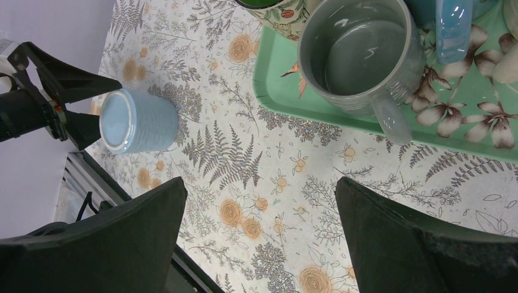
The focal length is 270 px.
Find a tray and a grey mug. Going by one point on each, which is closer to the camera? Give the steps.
Tray: at (275, 88), depth ≈ 34.2 cm
Grey mug: at (362, 60), depth ≈ 28.2 cm
Compare the depths: 28.2 < 34.2
Answer: grey mug
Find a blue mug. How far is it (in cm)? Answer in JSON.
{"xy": [443, 15], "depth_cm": 16.3}
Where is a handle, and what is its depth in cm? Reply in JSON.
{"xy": [454, 50], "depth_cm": 18.3}
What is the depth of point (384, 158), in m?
0.276
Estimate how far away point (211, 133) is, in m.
0.409
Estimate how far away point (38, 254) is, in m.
0.052
